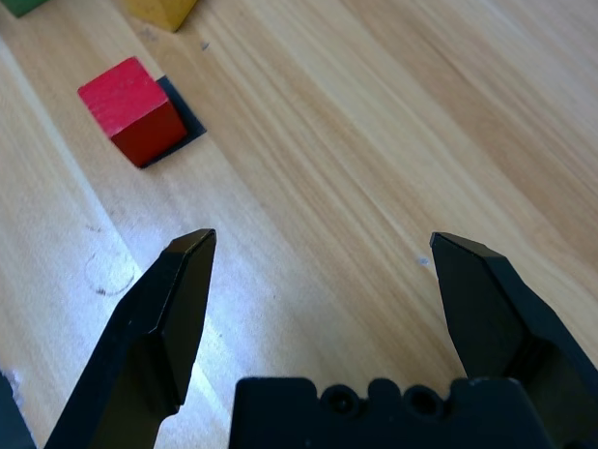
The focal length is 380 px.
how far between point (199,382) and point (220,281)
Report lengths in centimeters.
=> 5.5 centimeters.
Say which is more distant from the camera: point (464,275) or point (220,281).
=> Point (220,281).
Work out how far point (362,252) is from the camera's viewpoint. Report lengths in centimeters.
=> 22.4 centimeters.
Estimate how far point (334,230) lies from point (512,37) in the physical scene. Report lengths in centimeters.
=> 19.1 centimeters.
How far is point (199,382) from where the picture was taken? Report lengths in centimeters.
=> 20.3 centimeters.
